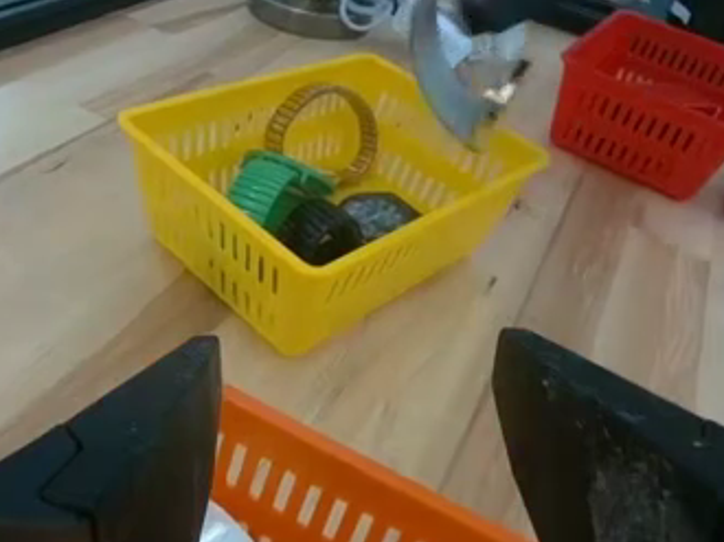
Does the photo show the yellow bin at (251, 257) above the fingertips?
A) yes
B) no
A) yes
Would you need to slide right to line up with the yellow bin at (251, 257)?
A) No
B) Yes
A) No
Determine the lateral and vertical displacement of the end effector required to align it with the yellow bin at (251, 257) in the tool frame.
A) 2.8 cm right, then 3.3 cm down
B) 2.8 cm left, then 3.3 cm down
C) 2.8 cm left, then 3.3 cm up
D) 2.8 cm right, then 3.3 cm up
B) 2.8 cm left, then 3.3 cm down
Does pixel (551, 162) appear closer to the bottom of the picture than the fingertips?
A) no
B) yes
A) no
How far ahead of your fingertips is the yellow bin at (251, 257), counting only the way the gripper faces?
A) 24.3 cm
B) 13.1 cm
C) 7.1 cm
B) 13.1 cm
